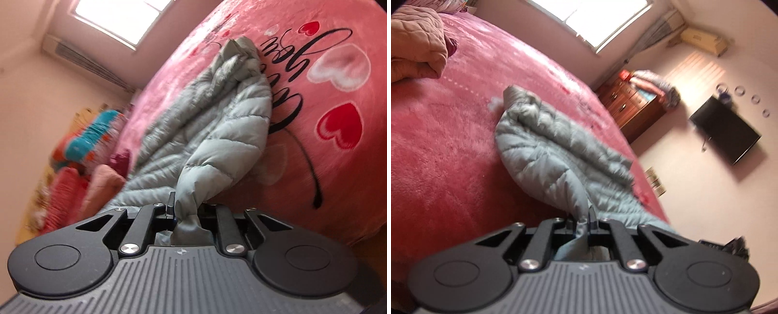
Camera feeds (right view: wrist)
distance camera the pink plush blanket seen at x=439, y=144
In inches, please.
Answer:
8.0 inches
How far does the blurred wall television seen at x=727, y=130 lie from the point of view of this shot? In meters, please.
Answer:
1.255 meters
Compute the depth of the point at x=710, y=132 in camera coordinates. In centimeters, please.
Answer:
139.3 centimeters
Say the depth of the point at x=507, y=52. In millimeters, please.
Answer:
663 millimeters
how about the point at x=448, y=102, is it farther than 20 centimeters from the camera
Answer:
yep
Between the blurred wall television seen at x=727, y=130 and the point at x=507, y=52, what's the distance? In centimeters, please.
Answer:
178.4 centimeters
